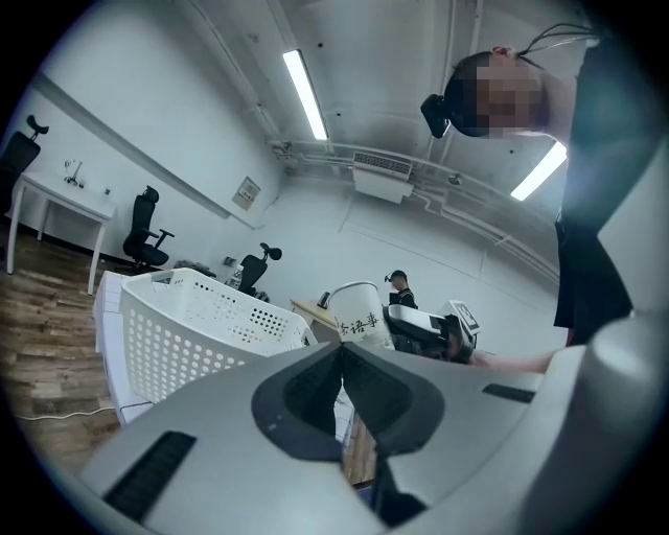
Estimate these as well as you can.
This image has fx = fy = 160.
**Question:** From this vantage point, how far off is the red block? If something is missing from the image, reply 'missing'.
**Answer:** missing

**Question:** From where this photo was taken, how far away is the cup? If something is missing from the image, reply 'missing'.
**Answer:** That's 18 centimetres.

